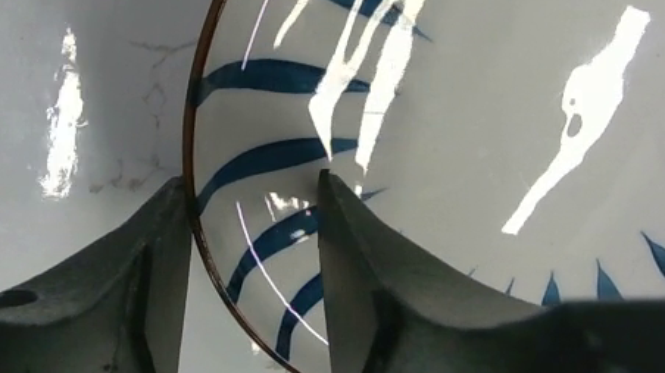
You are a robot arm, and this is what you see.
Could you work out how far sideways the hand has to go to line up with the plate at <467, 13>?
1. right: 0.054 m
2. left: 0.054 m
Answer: 1
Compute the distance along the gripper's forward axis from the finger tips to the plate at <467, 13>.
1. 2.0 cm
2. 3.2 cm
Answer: 2
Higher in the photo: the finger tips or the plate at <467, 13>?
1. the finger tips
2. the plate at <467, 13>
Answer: 2
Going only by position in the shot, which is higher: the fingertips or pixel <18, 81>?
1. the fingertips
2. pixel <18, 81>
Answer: 2
